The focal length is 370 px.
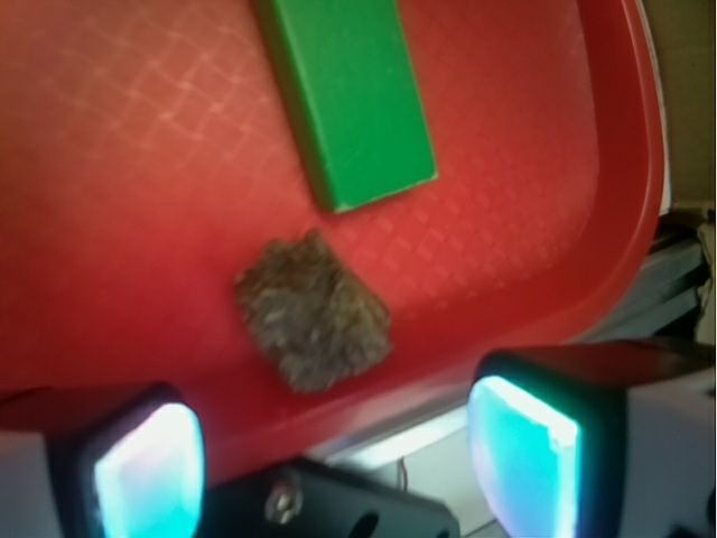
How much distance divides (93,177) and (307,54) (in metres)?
0.056

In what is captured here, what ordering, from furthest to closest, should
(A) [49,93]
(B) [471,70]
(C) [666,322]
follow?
1. (C) [666,322]
2. (B) [471,70]
3. (A) [49,93]

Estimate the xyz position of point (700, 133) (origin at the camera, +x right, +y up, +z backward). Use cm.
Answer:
(16.4, 6.4, -14.8)

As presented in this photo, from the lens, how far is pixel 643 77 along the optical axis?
0.378 ft

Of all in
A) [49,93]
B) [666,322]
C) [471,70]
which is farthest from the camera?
[666,322]

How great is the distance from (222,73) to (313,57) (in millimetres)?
23

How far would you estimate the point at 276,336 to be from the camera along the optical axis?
79 mm

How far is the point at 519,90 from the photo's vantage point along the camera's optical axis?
11.6 centimetres

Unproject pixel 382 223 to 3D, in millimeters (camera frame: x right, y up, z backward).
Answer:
(12, 15, -107)

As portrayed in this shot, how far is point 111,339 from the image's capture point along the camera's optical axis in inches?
3.46

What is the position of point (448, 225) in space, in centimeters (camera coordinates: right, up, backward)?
(3.4, 1.5, -11.4)

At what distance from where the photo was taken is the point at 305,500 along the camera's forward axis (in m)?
0.094

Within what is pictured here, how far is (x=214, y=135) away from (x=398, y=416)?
0.091 m

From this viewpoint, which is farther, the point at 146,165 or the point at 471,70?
the point at 471,70

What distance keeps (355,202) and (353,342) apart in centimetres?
3.3

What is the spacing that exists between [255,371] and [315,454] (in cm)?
2.8

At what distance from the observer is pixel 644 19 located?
148mm

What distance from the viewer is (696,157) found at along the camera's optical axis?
15.2 cm

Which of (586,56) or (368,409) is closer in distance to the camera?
(368,409)

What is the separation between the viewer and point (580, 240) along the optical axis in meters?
0.132

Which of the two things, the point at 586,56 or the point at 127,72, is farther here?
the point at 586,56

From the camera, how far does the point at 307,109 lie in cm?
8.2

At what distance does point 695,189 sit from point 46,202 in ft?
0.803
